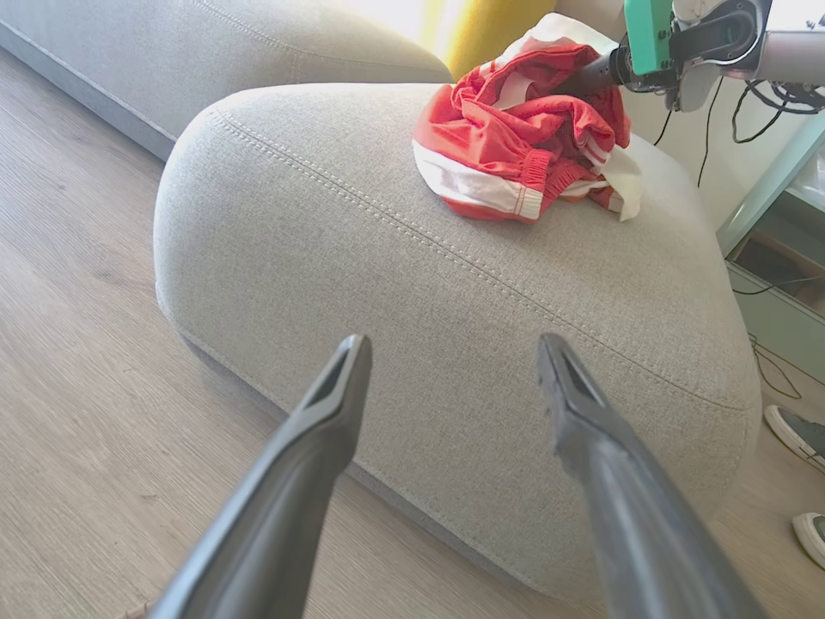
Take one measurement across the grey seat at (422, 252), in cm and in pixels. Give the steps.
True size ~ 49.2 cm
Opposite edges: (215, 104), (738, 478)
Size in the image = sqrt((738 - 215)**2 + (478 - 104)**2) = 643 px
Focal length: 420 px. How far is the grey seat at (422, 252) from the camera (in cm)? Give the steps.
Distance from the camera = focal length * true size / size in the image = 420 * 49.2 / 643 = 32.1 cm
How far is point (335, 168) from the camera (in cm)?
32.1
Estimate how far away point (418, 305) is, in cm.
29.9
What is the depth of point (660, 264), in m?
0.350
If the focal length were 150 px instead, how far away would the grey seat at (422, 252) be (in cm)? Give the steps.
Distance from the camera = focal length * true size / size in the image = 150 * 49.2 / 643 = 11.5 cm
